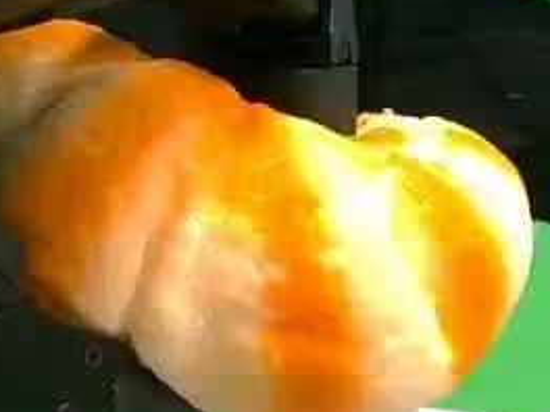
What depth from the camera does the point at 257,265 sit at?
4.24 inches

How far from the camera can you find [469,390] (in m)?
0.312

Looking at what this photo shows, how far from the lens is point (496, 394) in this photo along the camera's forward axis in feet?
1.030

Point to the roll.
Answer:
(238,236)

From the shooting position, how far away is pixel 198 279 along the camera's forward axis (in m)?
0.107

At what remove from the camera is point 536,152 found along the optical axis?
79.5 centimetres

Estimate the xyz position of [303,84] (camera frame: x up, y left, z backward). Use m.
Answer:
(0.020, -0.005, -0.136)

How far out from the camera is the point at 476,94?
0.782 m

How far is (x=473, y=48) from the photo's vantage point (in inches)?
30.11

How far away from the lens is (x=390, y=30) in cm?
77.8
